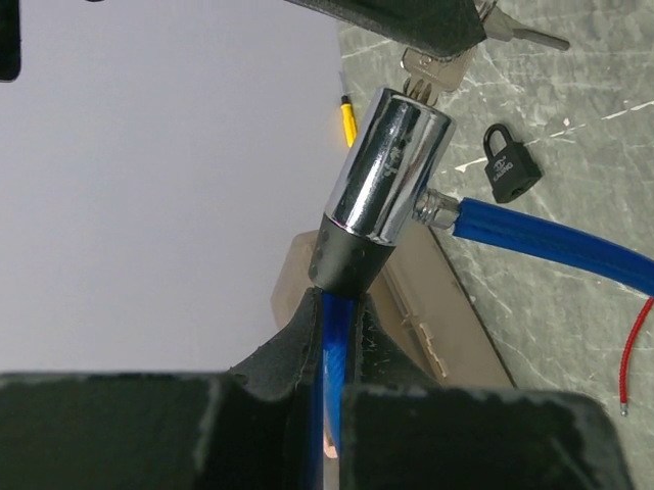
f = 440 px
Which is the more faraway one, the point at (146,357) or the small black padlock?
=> the point at (146,357)
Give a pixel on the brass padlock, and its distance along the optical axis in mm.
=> not in the image
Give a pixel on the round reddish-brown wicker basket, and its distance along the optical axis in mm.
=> can't see any round reddish-brown wicker basket
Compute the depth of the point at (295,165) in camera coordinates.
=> approximately 796 mm
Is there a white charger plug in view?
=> no
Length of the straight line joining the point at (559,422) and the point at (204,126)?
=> approximately 765 mm
